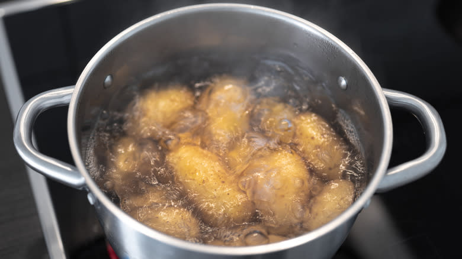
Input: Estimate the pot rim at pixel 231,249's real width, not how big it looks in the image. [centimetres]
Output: 20.5 centimetres.
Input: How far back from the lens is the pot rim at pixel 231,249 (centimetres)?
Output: 37.2 centimetres.
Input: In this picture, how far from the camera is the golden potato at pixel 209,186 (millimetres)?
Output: 473 millimetres.
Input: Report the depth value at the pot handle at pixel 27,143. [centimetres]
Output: 41.8 centimetres.
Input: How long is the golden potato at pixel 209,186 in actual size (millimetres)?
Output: 73 millimetres.
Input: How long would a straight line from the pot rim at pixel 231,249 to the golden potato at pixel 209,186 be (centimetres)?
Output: 10.6 centimetres.
